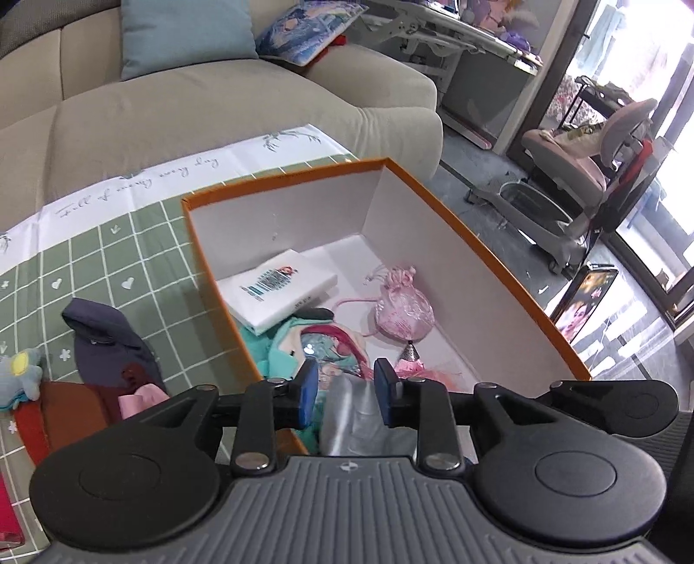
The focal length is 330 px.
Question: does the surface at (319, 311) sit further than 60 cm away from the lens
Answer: no

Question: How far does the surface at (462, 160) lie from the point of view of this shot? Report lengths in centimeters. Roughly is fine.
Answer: 156 cm

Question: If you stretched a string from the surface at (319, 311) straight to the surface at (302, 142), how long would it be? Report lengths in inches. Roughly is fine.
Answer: 15 in

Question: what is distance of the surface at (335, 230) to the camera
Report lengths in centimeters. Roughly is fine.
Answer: 36 cm

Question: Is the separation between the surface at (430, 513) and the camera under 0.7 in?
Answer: no

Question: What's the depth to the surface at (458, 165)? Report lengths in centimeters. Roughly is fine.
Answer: 150 cm

